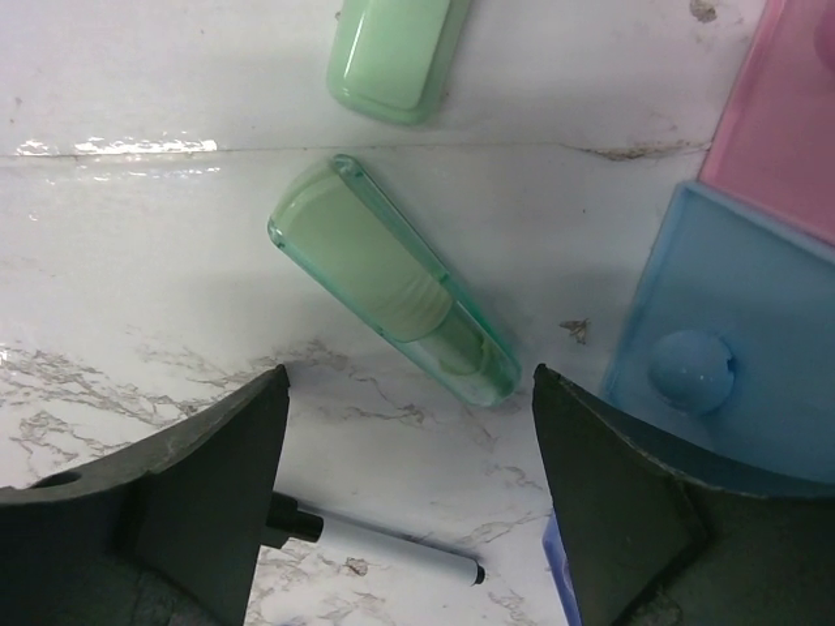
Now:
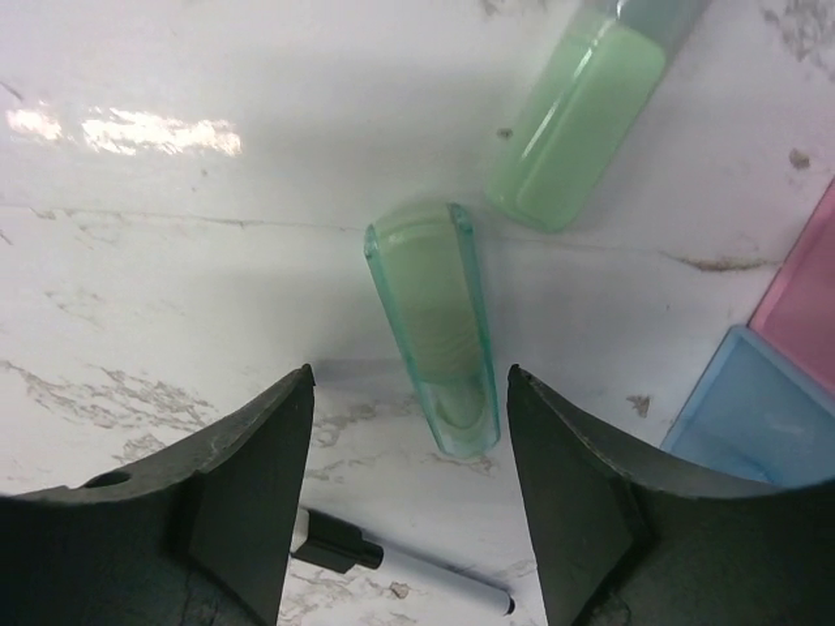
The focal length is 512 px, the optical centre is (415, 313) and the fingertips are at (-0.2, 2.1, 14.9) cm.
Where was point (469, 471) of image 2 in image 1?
[400, 425]
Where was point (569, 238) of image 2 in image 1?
[448, 135]
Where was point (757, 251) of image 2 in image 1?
[675, 130]
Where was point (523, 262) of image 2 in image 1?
[407, 171]
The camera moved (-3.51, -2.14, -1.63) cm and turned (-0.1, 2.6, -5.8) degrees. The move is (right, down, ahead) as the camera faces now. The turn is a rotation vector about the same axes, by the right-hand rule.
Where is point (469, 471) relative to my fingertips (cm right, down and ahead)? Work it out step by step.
Match in image 1: (400, 425)
Lens distortion: small
Corrected for the turn = (400, 425) rotated by (0.1, -2.6, 5.8) degrees = (366, 421)
Disparity in x = 366 - 469 = -103 px
Pixels from centre = 366 - 415 = -49 px
Depth = (focal length × move right - pixels from centre × move ahead) / disparity = (512 × (-3.51) - (-49) × (-1.63)) / (-103) = (-1797.12 - 79.87) / (-103) = -1876.99 / (-103) = 18.2 cm
Right of the camera = (x - centre x) × depth / focal length = (469 - 415) × 18.2 / 512 = 1.9 cm
Down from the camera = (y - centre y) × depth / focal length = (471 - 313) × 18.2 / 512 = 5.6 cm
Offset = (right, down, depth) - fingertips = (1.9, 5.6, 18.2) - (-0.2, 2.1, 14.9) = (2.1, 3.5, 3.3) cm
Between the fingers? no
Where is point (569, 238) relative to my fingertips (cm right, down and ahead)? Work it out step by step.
Match in image 1: (448, 135)
Lens distortion: small
Corrected for the turn = (448, 135) rotated by (0.1, -2.6, 5.8) degrees = (443, 138)
Disparity in x = 443 - 569 = -126 px
Pixels from centre = 443 - 415 = 28 px
Depth = (focal length × move right - pixels from centre × move ahead) / disparity = (512 × (-3.51) - 28 × (-1.63)) / (-126) = (-1797.12 - (-45.64)) / (-126) = -1751.48 / (-126) = 13.9 cm
Right of the camera = (x - centre x) × depth / focal length = (569 - 415) × 13.9 / 512 = 4.2 cm
Down from the camera = (y - centre y) × depth / focal length = (238 - 313) × 13.9 / 512 = -2.0 cm
Offset = (right, down, depth) - fingertips = (4.2, -2.0, 13.9) - (-0.2, 2.1, 14.9) = (4.4, -4.1, -1.0) cm
Between the fingers? no
